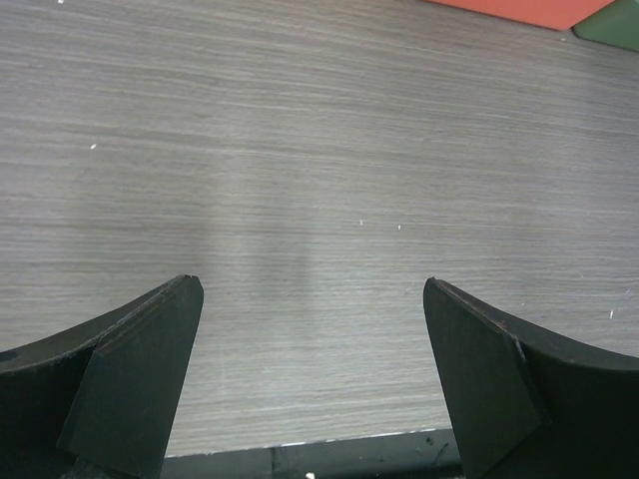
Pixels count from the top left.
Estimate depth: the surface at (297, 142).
30.9 centimeters

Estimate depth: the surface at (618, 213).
40.0 centimeters

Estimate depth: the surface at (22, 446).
6.2 centimeters

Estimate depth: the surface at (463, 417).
11.2 centimeters

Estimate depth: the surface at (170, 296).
12.0 centimeters

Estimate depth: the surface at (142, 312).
10.4 centimeters

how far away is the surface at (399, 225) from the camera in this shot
33.1 centimeters

